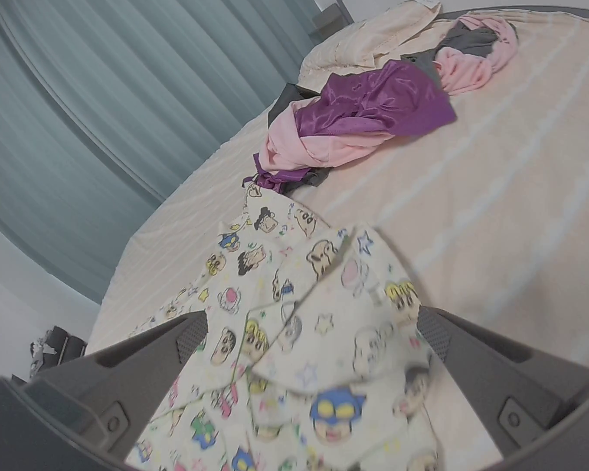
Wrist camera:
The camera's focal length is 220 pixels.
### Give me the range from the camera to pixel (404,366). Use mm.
Depth: 136 mm.

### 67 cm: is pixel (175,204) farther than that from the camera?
yes

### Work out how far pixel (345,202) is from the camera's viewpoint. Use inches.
Pixel (345,202) sits about 11.9 in away.

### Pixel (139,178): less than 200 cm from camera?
yes

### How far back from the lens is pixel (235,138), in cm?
It's roughly 105.5 cm from the lens.

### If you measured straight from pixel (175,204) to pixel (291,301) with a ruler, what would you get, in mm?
It comes to 938 mm.

